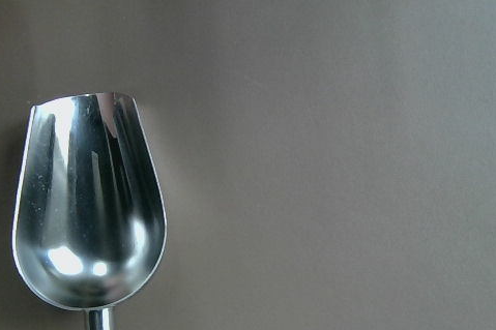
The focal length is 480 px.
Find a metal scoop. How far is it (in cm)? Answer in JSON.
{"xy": [92, 213], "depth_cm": 31.4}
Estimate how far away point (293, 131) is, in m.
0.327
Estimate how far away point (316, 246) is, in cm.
33.0
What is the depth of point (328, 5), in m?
0.324
